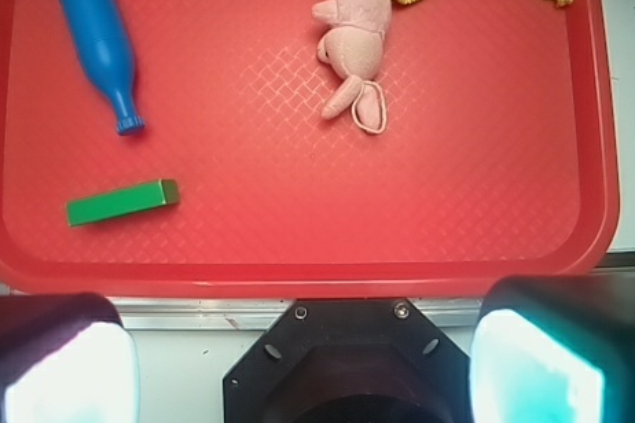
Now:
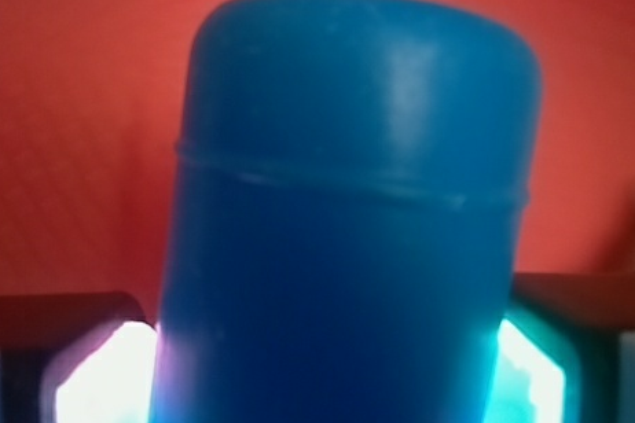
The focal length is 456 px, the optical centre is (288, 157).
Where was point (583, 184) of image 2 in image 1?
out of view
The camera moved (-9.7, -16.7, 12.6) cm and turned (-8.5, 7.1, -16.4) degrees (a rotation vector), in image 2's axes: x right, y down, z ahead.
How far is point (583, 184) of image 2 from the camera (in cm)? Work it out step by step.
Same point in image 1: out of view, so can't triangulate
Depth by eye ≈ 16.9 cm
